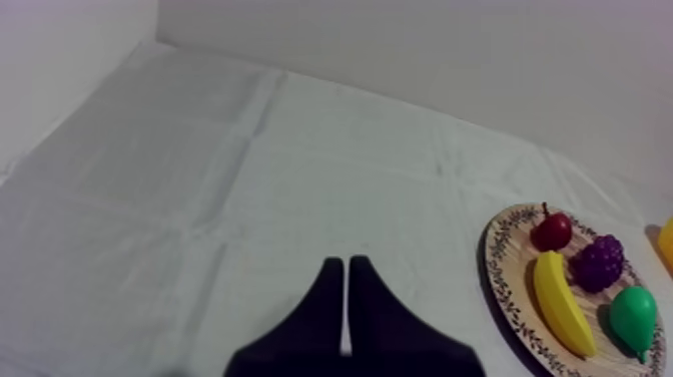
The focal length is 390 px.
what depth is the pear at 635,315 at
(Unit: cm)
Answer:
34.2 centimeters.
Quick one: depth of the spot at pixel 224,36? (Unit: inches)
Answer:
24.7 inches.
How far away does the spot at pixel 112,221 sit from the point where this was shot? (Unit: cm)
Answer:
32.9 centimeters.
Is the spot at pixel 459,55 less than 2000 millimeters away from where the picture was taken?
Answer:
Yep.
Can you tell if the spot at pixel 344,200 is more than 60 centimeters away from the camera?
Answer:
Nope.
